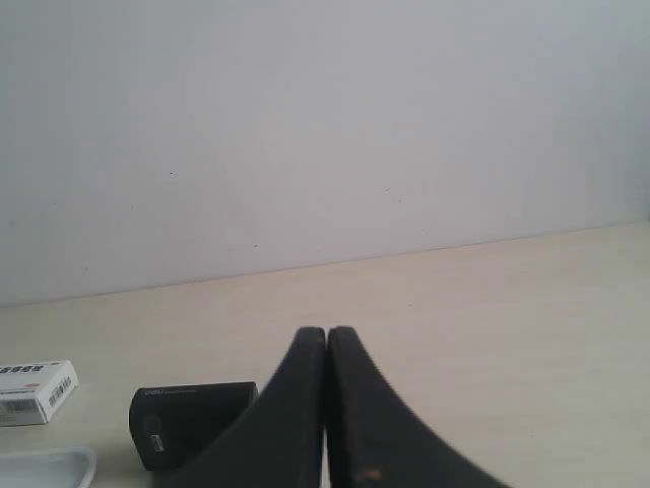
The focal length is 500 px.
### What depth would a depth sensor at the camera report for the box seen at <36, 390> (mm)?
512 millimeters

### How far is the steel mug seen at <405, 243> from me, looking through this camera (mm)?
I'd need a view that shows the steel mug, and this one doesn't.

